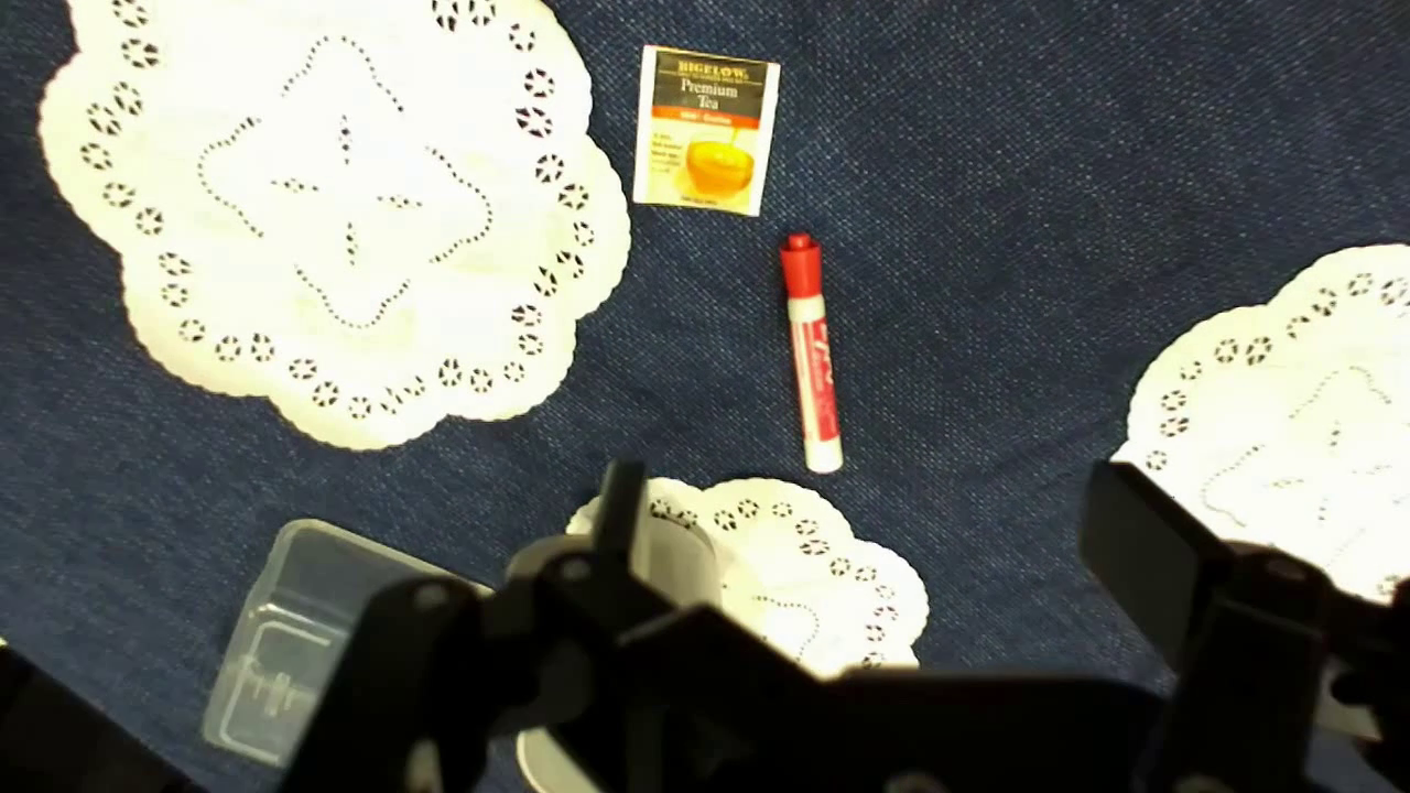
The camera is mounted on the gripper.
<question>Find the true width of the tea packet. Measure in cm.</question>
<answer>The estimated width of the tea packet is 5.7 centimeters.</answer>
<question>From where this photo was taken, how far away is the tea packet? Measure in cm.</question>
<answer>From where the picture was taken, the tea packet is about 34.6 centimeters away.</answer>
